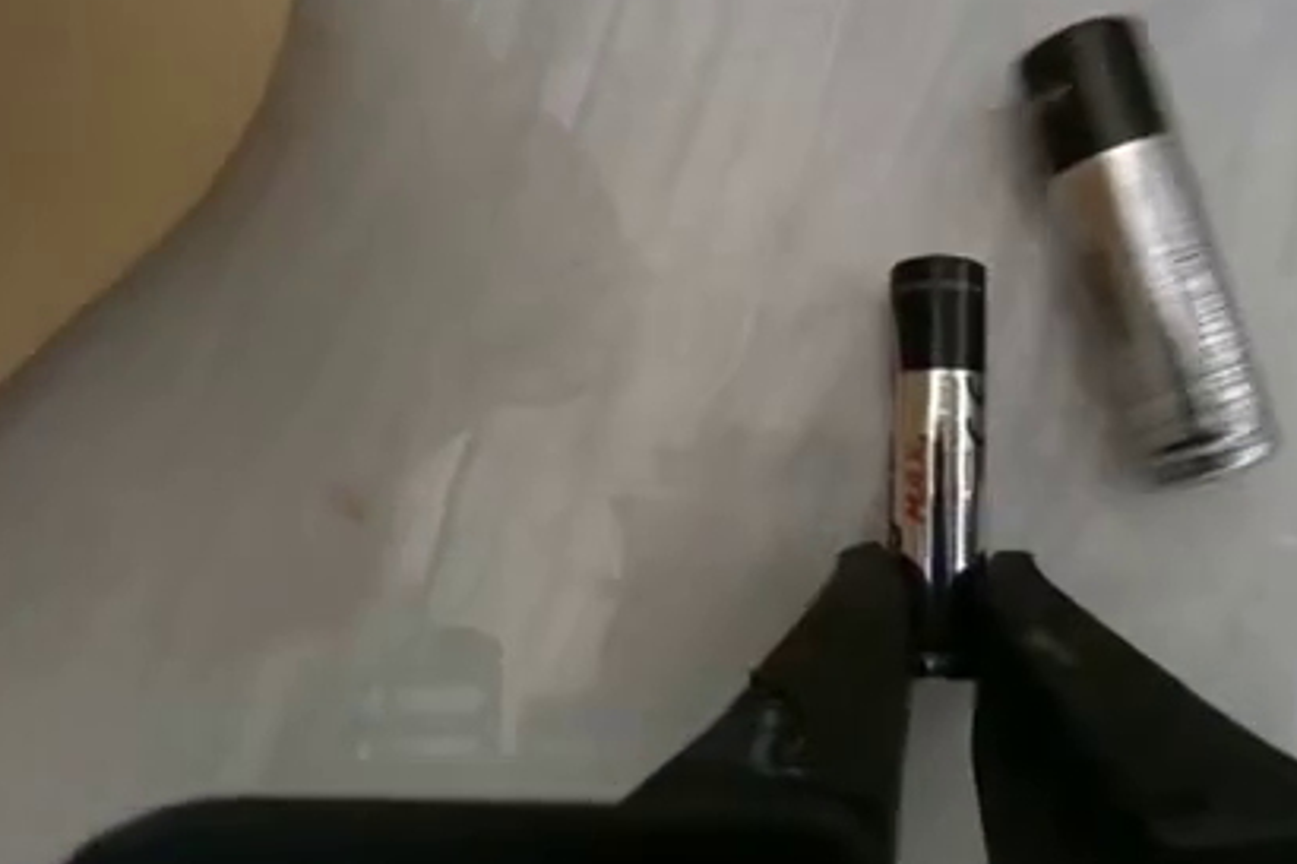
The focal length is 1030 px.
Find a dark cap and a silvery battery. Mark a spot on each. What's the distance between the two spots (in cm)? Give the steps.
Dark cap: pixel (1092, 99), depth ≈ 10.4 cm
Silvery battery: pixel (1121, 185), depth ≈ 10.3 cm
Difference in the image plane ≈ 0.9 cm
Depth difference = 10.4 - 10.3 = 0.1 cm
Straight-line distance = √(difference in the image plane² + depth difference²) = √(0.9² + 0.1²) = 0.9 cm
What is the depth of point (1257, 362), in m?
0.113
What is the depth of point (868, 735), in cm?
6.7
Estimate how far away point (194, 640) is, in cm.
10.5
